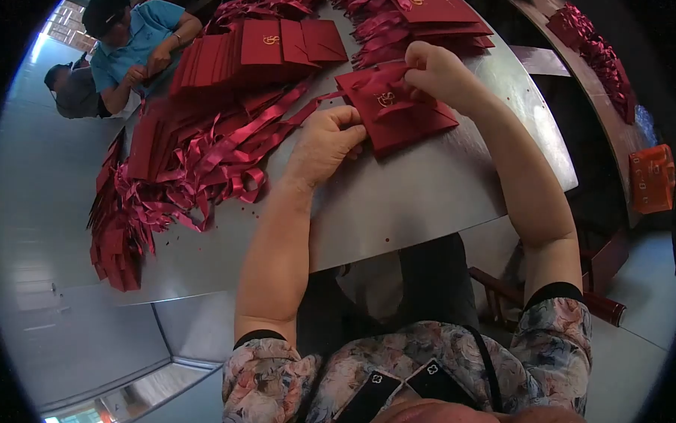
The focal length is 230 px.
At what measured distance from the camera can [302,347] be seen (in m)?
0.655

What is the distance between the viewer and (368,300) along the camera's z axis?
0.965 metres

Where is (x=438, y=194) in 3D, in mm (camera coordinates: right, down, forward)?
(142, -25, 305)

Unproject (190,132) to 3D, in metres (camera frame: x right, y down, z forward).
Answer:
(-0.277, -0.153, 0.352)

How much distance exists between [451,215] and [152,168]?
0.587 m

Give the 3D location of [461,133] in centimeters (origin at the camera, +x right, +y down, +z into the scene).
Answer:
(18.1, -11.6, 29.1)

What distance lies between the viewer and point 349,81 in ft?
0.959

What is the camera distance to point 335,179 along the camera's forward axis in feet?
1.143

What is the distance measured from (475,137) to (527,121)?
11.8 centimetres

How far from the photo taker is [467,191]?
298 mm

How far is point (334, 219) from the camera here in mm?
333

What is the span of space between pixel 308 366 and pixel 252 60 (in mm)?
463

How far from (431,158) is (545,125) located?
0.241m

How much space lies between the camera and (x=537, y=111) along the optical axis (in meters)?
0.255

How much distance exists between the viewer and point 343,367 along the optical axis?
0.252 m

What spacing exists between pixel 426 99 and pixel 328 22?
0.946 ft

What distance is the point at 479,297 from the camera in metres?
0.844
